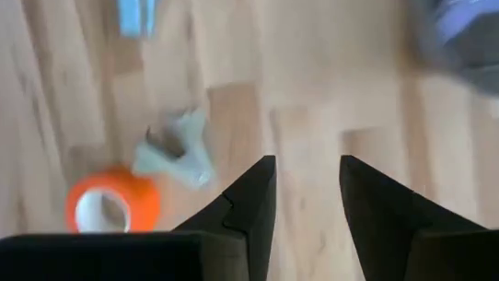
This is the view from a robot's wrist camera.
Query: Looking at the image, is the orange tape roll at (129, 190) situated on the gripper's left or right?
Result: Left
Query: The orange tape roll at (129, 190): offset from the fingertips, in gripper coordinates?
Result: 4.8 in to the left, 2.7 in down, 3.4 in forward
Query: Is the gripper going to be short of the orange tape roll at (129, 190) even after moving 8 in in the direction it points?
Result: No
